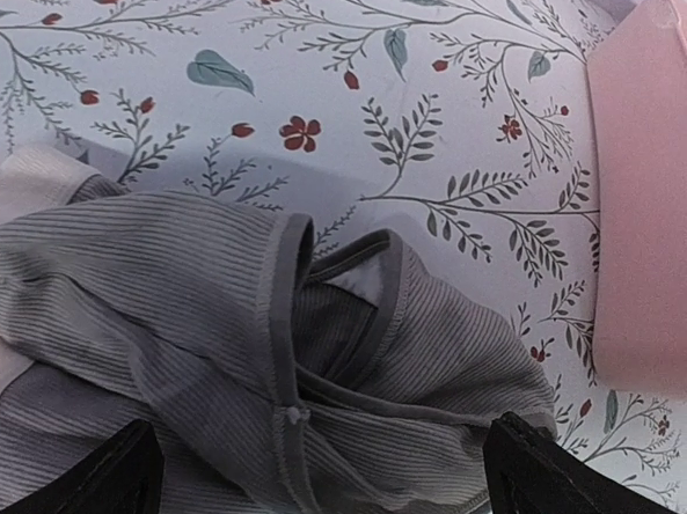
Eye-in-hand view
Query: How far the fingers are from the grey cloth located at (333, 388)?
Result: 15 mm
